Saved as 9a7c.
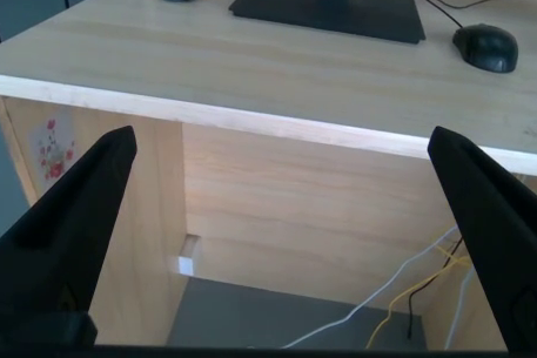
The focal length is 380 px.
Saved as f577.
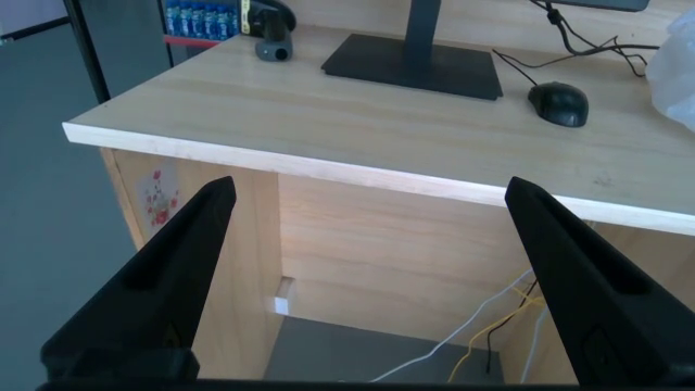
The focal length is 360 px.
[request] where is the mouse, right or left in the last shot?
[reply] Right.
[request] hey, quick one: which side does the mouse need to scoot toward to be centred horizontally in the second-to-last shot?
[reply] Left.
